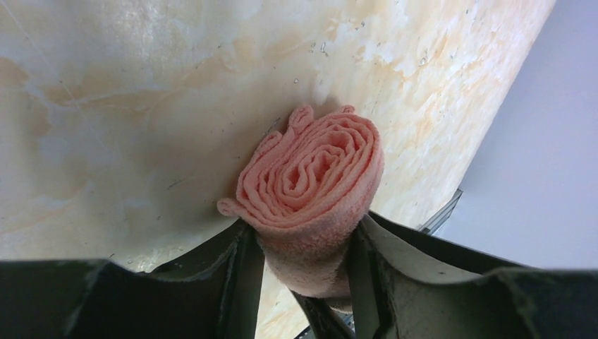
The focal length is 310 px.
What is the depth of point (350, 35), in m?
0.141
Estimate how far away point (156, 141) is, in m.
0.094
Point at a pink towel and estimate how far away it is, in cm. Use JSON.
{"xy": [308, 183], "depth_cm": 11.7}
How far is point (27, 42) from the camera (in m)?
0.063
